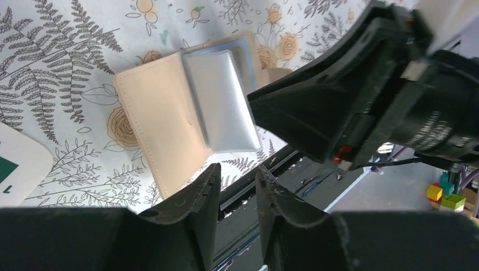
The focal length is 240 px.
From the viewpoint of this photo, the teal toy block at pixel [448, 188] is 66.4cm away.
